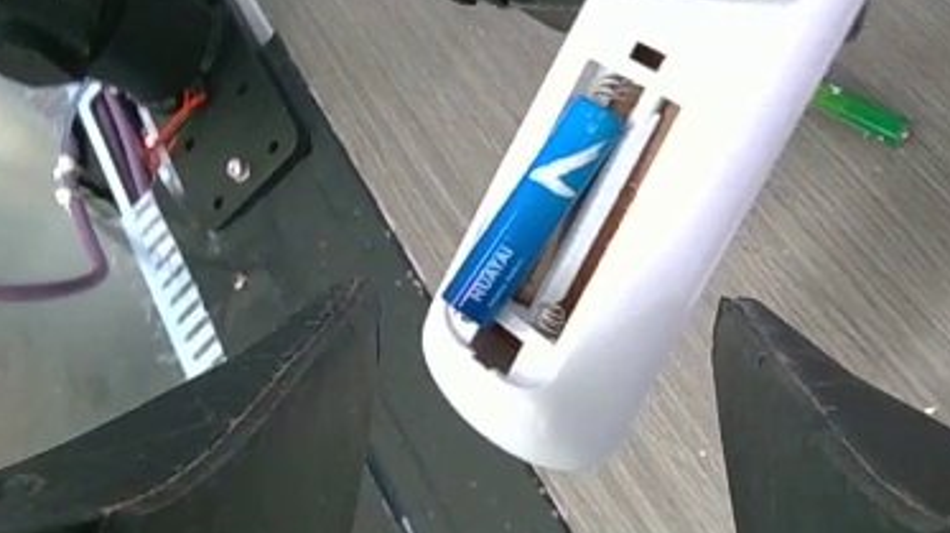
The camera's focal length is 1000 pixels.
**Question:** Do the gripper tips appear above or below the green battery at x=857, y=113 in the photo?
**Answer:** In the photo, the gripper tips are below the green battery at x=857, y=113.

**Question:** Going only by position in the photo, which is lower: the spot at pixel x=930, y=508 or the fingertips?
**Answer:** In the photo, the spot at pixel x=930, y=508 appears lower than the fingertips.

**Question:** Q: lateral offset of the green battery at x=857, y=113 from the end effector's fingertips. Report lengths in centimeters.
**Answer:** Something like 10.2cm right.

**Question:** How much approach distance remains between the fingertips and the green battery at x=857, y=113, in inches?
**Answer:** Something like 6.1in.

